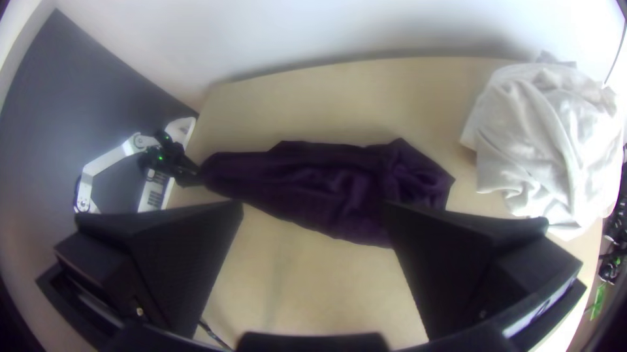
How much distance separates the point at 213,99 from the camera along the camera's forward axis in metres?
0.816

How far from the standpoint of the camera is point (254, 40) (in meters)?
0.701

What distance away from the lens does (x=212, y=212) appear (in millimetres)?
77

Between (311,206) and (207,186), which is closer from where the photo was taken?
(311,206)

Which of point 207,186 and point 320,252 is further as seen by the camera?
point 207,186

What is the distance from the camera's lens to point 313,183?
423 mm

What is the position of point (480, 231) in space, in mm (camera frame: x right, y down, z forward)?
(44, 22, 45)

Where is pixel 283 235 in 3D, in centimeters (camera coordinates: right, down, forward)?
(-6.0, 17.0, 41.7)

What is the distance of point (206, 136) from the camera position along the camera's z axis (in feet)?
2.369

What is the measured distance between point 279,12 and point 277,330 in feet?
2.575

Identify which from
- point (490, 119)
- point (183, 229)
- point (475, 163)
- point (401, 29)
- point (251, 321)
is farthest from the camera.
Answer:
point (401, 29)

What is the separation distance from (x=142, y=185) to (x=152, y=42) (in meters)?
0.763

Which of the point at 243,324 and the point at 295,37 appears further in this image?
the point at 295,37

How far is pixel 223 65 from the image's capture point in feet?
2.939

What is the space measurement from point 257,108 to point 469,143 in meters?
0.543

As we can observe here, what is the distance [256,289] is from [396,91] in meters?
0.504

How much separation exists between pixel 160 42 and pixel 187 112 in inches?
34.83

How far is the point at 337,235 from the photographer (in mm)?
351

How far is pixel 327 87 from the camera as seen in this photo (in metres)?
0.526

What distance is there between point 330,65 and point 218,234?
544 millimetres

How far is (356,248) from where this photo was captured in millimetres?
342

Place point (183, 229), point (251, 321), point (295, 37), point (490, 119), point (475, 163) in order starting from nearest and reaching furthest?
1. point (183, 229)
2. point (490, 119)
3. point (475, 163)
4. point (251, 321)
5. point (295, 37)

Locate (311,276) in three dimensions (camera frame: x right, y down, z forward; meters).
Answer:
(-0.004, 0.227, 0.354)
